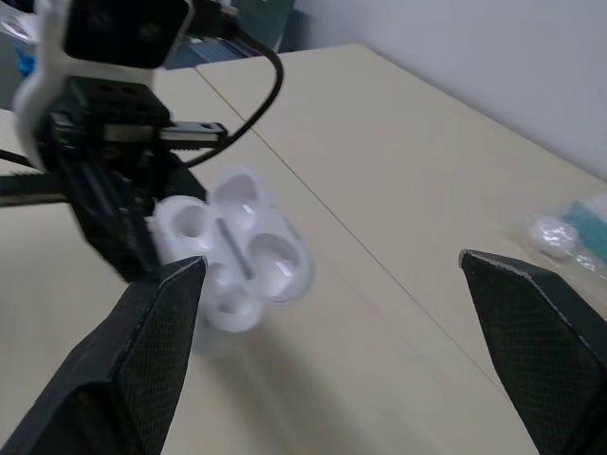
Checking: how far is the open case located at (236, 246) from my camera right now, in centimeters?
12.2
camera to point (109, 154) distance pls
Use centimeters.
14.7
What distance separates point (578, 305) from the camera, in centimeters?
6.6
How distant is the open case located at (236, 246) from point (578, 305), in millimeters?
92
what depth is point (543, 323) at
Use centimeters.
6.8
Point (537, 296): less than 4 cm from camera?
No.
